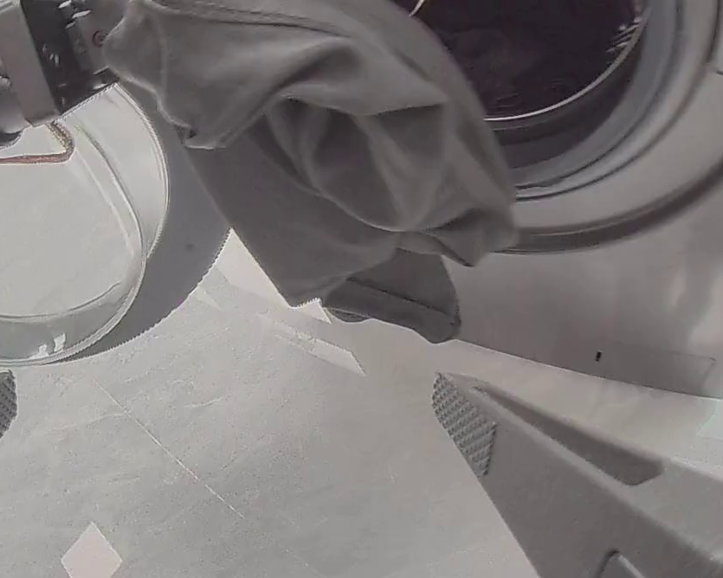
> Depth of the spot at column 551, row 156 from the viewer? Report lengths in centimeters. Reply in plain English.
In camera coordinates, the spot at column 551, row 156 has a depth of 32.8 centimeters.
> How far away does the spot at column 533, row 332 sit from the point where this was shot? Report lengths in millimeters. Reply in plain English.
The spot at column 533, row 332 has a depth from the camera of 533 millimeters.
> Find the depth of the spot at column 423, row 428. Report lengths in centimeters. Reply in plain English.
The depth of the spot at column 423, row 428 is 59.3 centimeters.
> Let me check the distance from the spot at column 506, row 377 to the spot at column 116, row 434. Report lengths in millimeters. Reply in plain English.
The direct distance between the spot at column 506, row 377 and the spot at column 116, row 434 works out to 599 millimeters.
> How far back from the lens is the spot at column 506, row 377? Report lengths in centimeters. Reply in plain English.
The distance from the camera to the spot at column 506, row 377 is 59.9 centimeters.
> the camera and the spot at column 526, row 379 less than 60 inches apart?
Yes.
